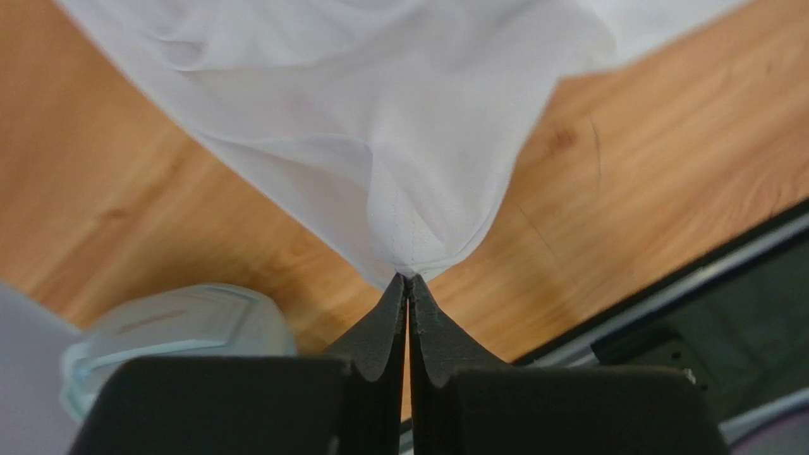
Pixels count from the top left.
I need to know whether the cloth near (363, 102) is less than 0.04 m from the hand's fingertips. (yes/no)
No.
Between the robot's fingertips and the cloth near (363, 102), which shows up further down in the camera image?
The robot's fingertips.
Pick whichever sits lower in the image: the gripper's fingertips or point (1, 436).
Point (1, 436).
